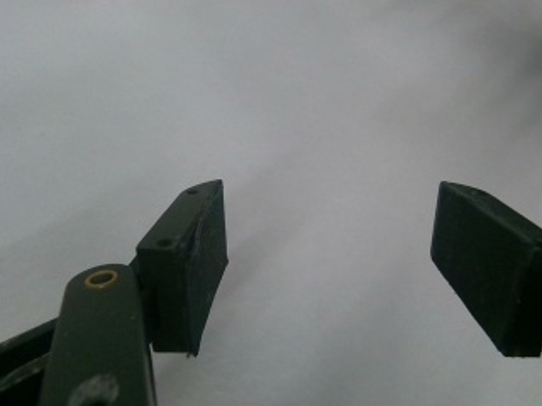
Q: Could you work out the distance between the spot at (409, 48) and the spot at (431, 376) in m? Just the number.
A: 0.192
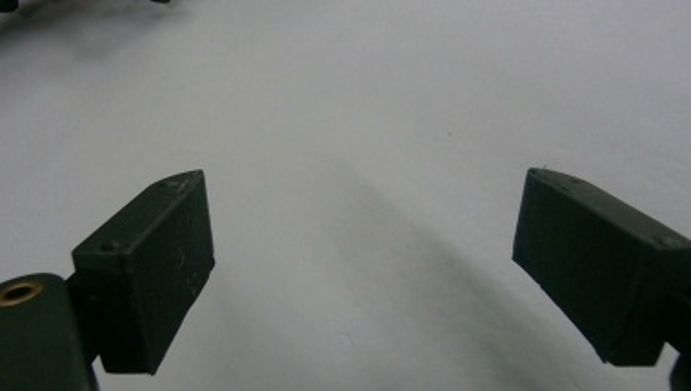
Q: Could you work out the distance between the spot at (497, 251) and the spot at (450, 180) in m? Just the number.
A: 0.032
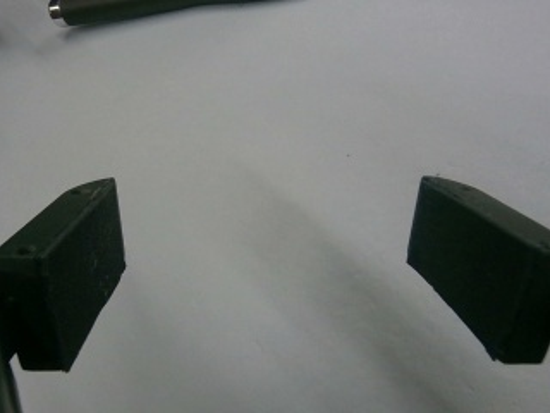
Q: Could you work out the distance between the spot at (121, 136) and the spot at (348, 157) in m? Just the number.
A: 0.124
